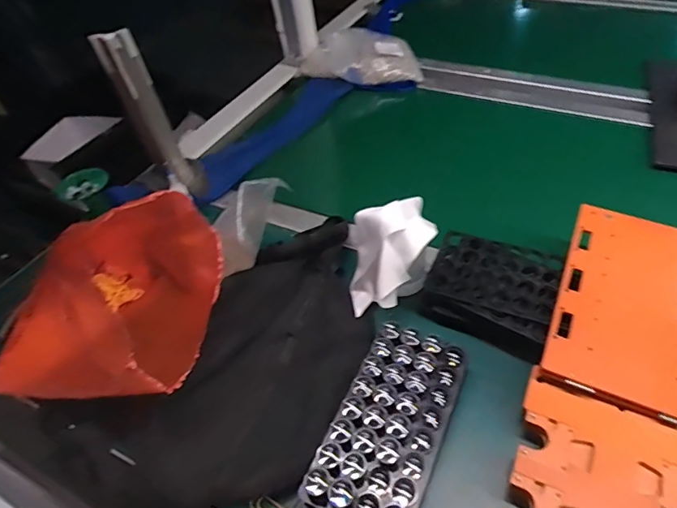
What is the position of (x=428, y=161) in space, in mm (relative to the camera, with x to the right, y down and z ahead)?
(208, -213, 1045)

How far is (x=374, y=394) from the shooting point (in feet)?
1.467

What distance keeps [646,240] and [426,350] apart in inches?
11.35

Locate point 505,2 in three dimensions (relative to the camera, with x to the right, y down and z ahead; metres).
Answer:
(0.443, -0.667, 1.189)

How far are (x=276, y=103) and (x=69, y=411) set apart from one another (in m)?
0.668

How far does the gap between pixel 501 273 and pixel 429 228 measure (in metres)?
0.101

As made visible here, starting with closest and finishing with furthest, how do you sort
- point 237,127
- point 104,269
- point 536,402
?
point 536,402 < point 104,269 < point 237,127

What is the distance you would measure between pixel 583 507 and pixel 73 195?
0.711 meters

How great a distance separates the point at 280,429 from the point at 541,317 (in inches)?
11.84

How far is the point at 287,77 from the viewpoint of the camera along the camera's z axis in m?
1.009

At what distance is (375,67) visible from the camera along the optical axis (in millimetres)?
902

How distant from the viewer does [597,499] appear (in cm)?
37.2

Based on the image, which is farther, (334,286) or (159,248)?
(159,248)

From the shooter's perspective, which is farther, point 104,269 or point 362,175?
point 362,175

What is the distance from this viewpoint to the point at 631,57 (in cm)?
114.6

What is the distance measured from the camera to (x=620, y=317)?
1.492 feet

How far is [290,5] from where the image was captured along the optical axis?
101.9 centimetres

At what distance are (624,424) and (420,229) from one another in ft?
0.894

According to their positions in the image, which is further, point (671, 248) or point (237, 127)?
point (237, 127)

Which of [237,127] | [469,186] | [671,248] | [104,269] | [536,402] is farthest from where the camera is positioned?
[469,186]

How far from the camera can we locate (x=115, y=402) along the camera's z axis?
1.636 ft

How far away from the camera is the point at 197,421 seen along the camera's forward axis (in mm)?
497

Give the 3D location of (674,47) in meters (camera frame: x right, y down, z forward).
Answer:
(0.838, -0.515, 1.079)
